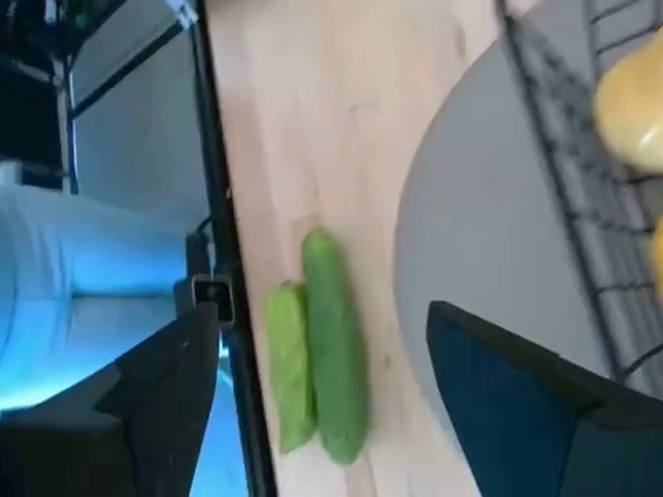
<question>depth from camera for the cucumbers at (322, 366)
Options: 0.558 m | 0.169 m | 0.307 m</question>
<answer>0.307 m</answer>
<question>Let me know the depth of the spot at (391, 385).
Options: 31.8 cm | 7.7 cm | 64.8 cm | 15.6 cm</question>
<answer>31.8 cm</answer>
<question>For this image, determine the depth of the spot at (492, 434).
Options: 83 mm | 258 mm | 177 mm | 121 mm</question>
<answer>83 mm</answer>
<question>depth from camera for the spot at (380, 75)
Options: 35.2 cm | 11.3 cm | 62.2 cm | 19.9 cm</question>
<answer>35.2 cm</answer>
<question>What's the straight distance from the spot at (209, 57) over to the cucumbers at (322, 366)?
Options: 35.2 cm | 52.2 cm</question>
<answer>35.2 cm</answer>
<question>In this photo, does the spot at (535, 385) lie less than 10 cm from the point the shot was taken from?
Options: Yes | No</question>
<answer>Yes</answer>
